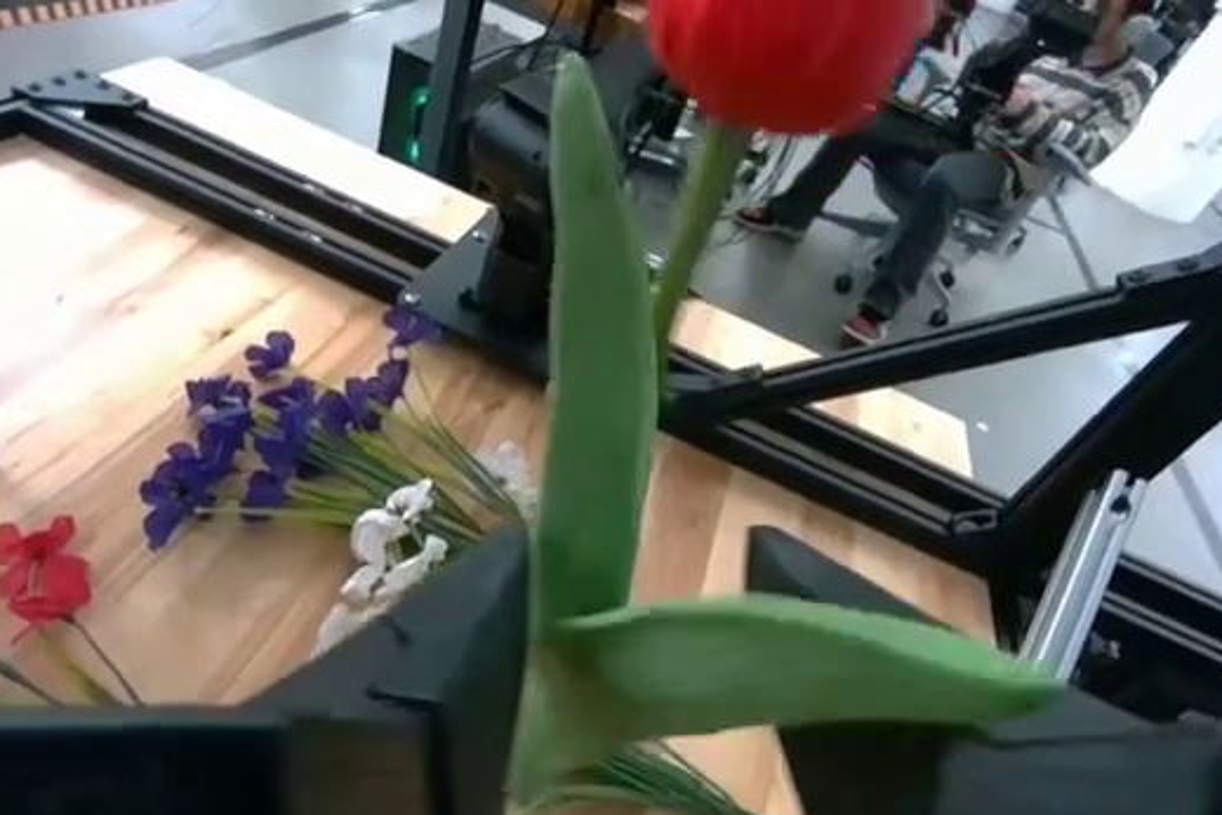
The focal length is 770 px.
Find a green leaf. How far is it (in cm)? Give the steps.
Position in the image: (806, 667)
Edge pixels: (776, 595), (792, 724)
Span in the image = √((792 − 776)² + (724 − 595)²) = 130 px
Actual span ≈ 1.4 cm
Depth = focal length × actual span / span in the image = 770 × 1.4 / 130 = 8.3 cm
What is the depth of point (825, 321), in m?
2.531
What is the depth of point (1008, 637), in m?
0.468
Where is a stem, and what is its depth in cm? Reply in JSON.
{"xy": [74, 623], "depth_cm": 30.2}
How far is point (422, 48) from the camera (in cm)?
193.8
